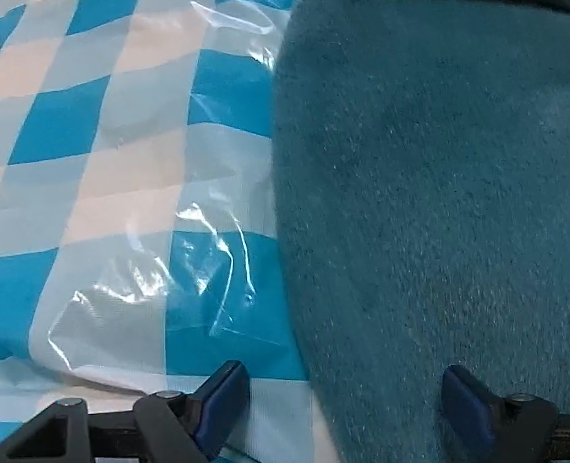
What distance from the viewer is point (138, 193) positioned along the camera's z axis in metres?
0.195

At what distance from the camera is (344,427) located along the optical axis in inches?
5.40

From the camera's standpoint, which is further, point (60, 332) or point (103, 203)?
point (103, 203)

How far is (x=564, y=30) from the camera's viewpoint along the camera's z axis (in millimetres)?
259

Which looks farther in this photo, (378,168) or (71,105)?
(71,105)

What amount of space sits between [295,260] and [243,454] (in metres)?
0.070

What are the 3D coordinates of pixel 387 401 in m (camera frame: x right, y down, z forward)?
(0.033, 0.057, 0.144)

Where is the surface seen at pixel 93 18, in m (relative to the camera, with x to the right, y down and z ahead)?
(-0.134, -0.146, 0.272)

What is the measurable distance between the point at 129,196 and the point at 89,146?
48mm

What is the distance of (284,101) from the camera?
0.202m

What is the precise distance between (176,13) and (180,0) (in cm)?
1.4

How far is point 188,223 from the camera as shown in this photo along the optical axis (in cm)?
18.1

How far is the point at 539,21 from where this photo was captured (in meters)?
0.262

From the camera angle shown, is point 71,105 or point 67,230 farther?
point 71,105

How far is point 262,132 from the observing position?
8.12 inches

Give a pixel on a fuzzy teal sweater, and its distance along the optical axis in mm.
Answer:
(523, 184), 196 mm

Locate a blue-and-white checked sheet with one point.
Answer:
(33, 116)

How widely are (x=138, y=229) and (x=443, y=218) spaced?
5.05 inches

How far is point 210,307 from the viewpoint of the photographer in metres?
0.162
